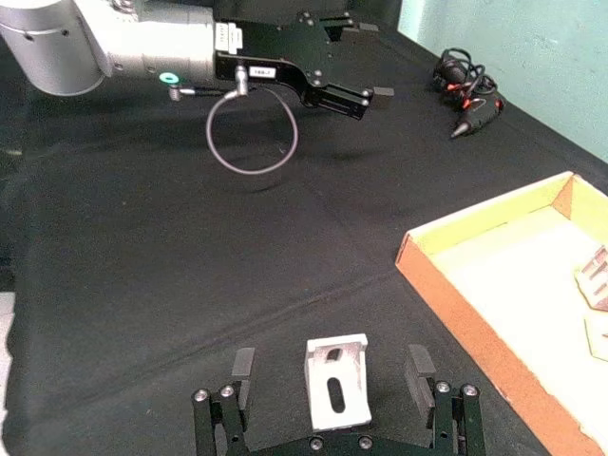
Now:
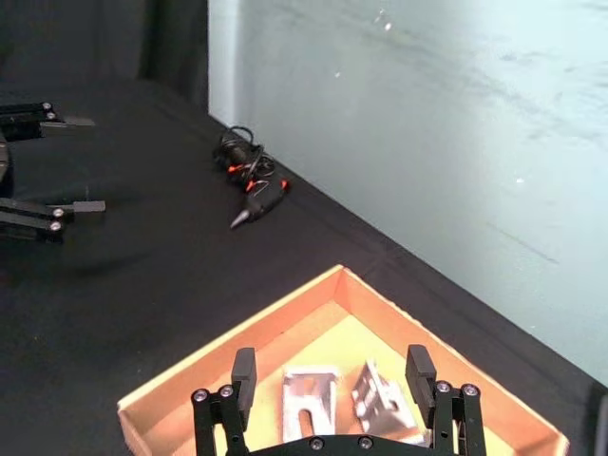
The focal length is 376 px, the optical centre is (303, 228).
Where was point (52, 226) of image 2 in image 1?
[363, 102]
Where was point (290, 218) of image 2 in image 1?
[502, 135]
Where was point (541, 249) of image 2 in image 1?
out of view
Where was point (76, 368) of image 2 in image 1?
[353, 217]
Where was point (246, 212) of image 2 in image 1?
[465, 125]
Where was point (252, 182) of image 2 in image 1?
[468, 100]
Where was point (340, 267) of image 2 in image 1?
[569, 174]
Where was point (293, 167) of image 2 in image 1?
hidden
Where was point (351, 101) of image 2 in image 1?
[564, 26]
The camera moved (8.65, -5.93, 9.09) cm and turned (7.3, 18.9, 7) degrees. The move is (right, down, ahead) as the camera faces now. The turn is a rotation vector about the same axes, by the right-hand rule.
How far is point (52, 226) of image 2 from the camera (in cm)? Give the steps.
Same point in image 1: (363, 102)
Lens distortion: small
With the camera's turn undone = (363, 102) rotated by (-7.3, -18.9, -7) degrees = (225, 154)
Parallax in x = 225 - 52 = 173 px
Pixels from centre = 225 - 303 = -78 px
Depth = (focal length * move right - pixels from centre * move ahead) / parallax = (376 * 8.65 - (-78) * 9.09) / 173 = (3252.4 - (-709.02)) / 173 = 3961.42 / 173 = 22.9 cm
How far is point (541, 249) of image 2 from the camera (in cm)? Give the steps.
Same point in image 1: out of view, so can't triangulate
Depth ~ 58.1 cm
